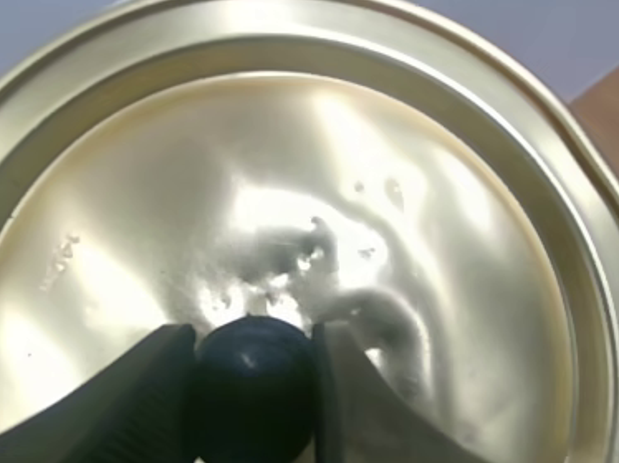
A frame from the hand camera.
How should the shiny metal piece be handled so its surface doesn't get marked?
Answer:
Gently, without scraping it
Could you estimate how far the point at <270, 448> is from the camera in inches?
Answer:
4.6 inches
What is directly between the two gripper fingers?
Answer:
A dark, rounded object
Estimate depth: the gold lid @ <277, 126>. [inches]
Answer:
5.9 inches
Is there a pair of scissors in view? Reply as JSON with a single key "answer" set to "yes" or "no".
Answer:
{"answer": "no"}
